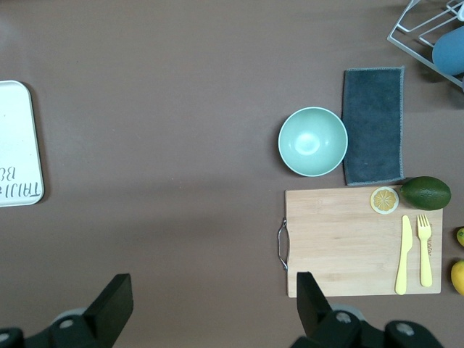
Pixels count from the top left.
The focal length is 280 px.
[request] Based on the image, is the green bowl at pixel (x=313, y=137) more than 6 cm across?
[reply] yep
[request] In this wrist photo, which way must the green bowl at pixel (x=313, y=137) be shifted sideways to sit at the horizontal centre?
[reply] left
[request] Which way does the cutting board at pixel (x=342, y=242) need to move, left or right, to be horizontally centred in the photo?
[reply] left
